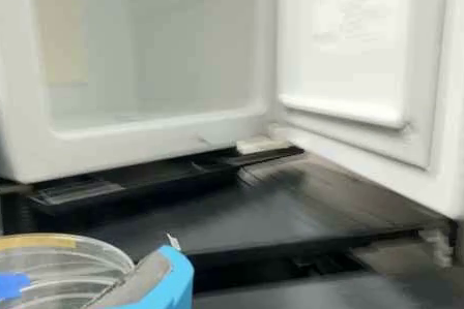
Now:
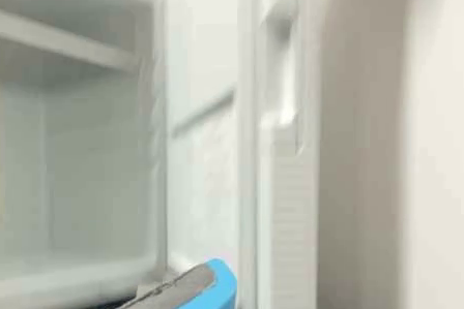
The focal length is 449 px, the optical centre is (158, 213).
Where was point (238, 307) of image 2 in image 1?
[400, 127]
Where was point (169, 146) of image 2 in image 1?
out of view
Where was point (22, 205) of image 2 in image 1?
[105, 58]
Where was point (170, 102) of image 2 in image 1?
out of view
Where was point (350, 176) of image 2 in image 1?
out of view
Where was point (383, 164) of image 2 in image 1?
out of view
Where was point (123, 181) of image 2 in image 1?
[221, 10]
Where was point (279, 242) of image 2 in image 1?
out of view
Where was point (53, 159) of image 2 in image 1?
out of view
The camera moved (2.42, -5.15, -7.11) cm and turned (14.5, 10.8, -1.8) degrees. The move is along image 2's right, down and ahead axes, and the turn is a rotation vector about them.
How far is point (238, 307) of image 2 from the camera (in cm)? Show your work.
Same point in image 1: (400, 127)
Lens distortion: small
Without the rotation = (400, 127) rotated by (-14.5, -10.8, 1.8) degrees = (298, 250)
Disparity in x = 298 - 238 = 60 px
Pixels from centre = 298 - 158 = 140 px
Depth = (focal length · move right - pixels from centre · move ahead) / disparity = (449 · 2.42 - 140 · (-7.11)) / 60 = (1086.58 - (-995.4)) / 60 = 2081.98 / 60 = 34.7 cm
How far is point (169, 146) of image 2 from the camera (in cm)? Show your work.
Same point in image 1: out of view, so can't triangulate
Estimated depth ≈ 60.3 cm
